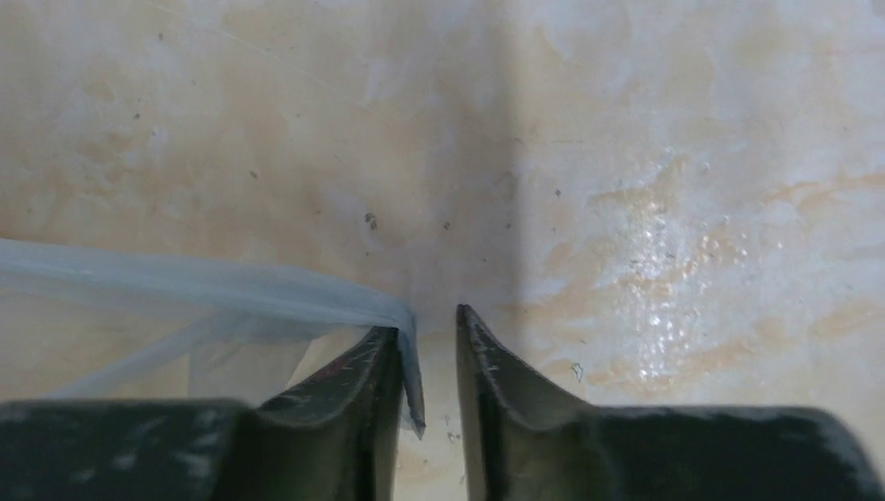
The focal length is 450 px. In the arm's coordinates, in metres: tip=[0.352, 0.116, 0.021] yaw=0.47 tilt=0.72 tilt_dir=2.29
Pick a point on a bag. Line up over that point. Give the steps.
Bag: pixel (115, 313)
Where the gripper would land: (434, 311)
Error right in the picture ≈ -0.133 m
Error up in the picture ≈ -0.010 m
Picture right, in the arm's axes = (cos(yaw), sin(yaw)) = (cos(0.47), sin(0.47)) = (0.892, 0.453)
Picture up, in the arm's axes = (-sin(yaw), cos(yaw)) = (-0.453, 0.892)
Move = error right · picture right + error up · picture up = -0.133 · (0.892, 0.453) + (-0.010) · (-0.453, 0.892) = (-0.114, -0.069) m
New position = tip + move = (0.352, 0.116) + (-0.114, -0.069) = (0.238, 0.047) m
Distance to move = √((-0.114)² + (-0.069)²) = 0.133 m
Already lined up (within 0.02 m)? 0.133 ≥ 0.02, so no
